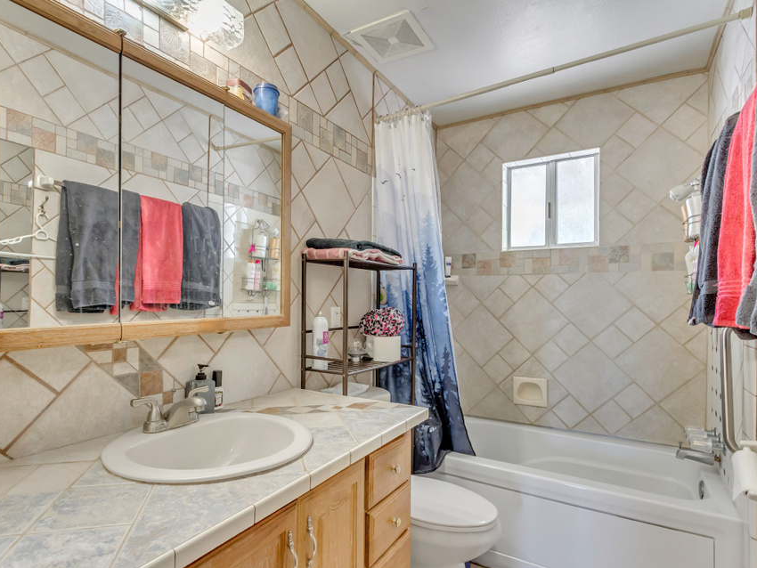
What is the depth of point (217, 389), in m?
1.281
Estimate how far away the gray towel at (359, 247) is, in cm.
164.6
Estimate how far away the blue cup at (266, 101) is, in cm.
143.8
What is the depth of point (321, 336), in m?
1.652
